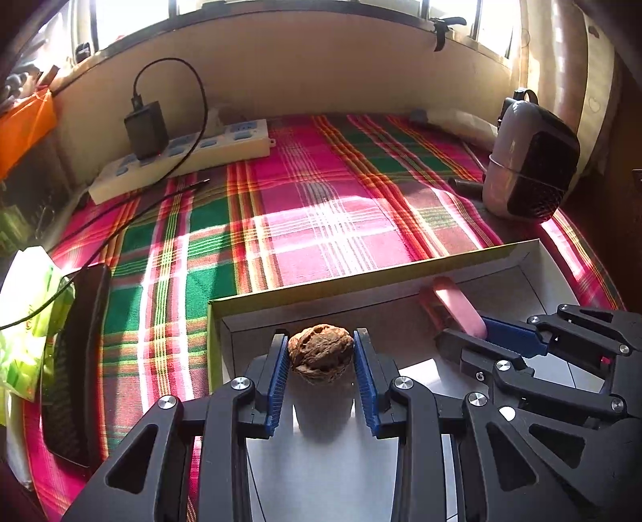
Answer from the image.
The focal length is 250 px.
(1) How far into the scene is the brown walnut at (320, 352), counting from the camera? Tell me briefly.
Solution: The brown walnut at (320, 352) lies at roughly 0.104 metres from the camera.
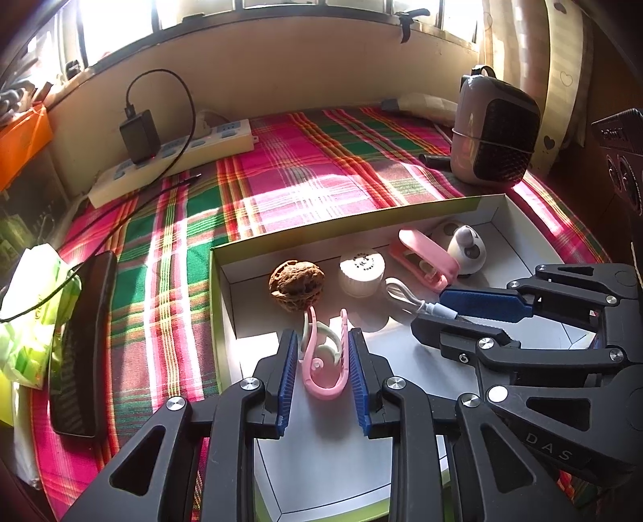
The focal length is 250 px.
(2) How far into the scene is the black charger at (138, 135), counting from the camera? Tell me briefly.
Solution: The black charger at (138, 135) lies at roughly 0.215 metres from the camera.
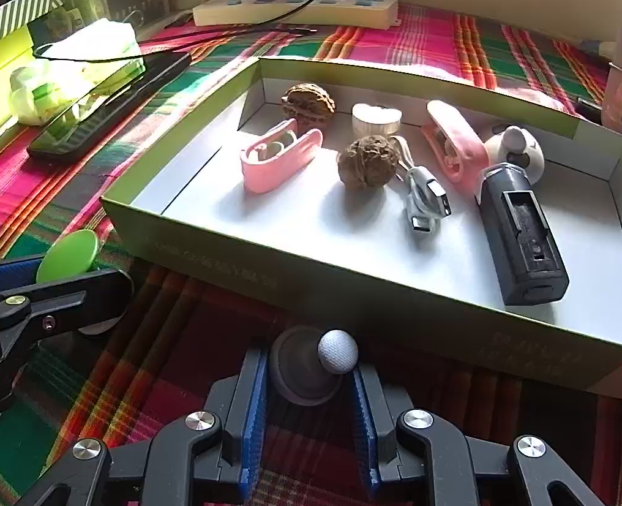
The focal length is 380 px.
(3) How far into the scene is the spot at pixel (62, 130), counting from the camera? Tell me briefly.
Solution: The spot at pixel (62, 130) lies at roughly 0.267 metres from the camera.
